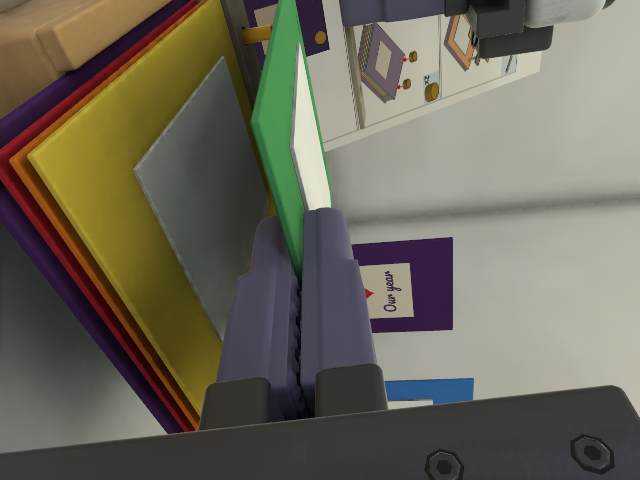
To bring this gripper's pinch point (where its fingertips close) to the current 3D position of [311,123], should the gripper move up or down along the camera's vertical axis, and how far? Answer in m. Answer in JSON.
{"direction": "up", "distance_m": 0.051}

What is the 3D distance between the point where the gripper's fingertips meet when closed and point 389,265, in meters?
0.27

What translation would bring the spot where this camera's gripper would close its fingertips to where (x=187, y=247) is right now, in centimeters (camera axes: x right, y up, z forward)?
(-3.9, 0.4, 1.0)

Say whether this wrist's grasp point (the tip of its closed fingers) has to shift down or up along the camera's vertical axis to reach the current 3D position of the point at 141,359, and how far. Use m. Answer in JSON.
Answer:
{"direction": "down", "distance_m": 0.028}

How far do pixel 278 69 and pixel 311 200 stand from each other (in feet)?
0.12

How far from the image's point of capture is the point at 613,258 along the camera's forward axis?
0.63 meters

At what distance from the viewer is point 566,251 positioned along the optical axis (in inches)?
25.87

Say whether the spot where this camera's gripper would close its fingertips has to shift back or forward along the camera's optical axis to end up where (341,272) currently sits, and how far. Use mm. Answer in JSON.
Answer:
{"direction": "back", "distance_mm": 34}

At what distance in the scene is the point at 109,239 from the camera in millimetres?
107

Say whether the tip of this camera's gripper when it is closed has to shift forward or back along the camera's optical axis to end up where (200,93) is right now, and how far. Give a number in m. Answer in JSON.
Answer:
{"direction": "forward", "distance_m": 0.027}

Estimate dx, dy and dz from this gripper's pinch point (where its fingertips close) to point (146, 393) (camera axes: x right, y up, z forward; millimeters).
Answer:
(-50, -40, 6)

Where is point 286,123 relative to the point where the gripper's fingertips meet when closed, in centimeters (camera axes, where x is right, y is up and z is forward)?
(-0.6, 3.6, -1.8)

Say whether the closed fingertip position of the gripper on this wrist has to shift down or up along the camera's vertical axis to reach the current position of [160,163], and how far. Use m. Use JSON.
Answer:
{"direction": "up", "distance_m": 0.028}

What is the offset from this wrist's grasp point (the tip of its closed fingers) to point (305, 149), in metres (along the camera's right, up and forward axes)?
(-0.002, 0.034, 0.006)

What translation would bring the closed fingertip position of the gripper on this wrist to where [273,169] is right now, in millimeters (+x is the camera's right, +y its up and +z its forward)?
(-7, 20, -44)

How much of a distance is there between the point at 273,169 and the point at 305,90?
0.09 meters

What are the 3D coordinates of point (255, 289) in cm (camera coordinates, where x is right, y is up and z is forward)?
(-1.4, -1.1, 9.8)

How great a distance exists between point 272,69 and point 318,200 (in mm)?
58

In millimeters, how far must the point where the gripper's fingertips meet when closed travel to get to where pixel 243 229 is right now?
66

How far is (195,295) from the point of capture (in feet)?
0.48
